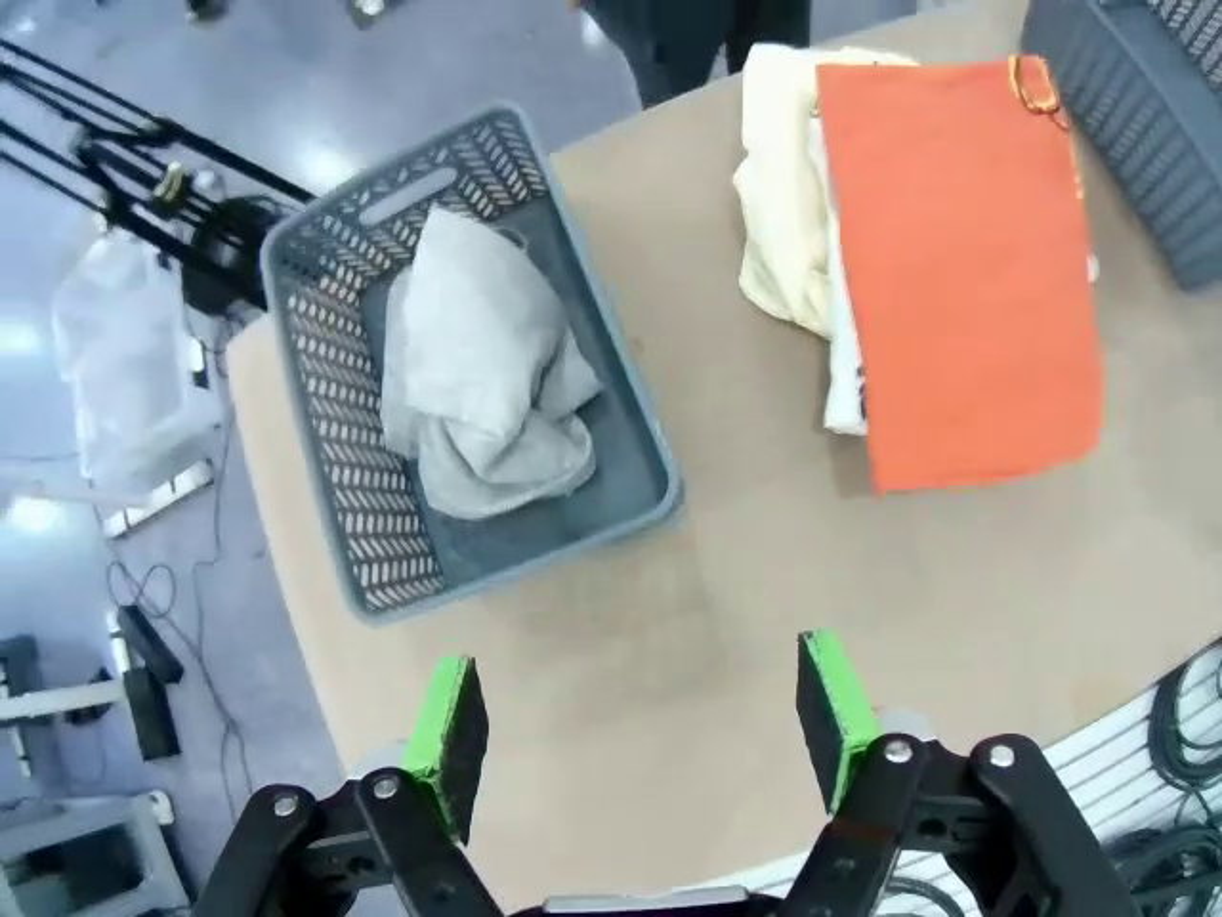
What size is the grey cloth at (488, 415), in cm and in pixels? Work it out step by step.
Physical size ≈ 19.7 cm
Edge pixels: (484, 515), (498, 235)
Size in the image = √((498 − 484)² + (515 − 235)²) = 280 px
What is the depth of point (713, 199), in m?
0.514
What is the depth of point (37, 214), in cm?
211.3
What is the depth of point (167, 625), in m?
1.661
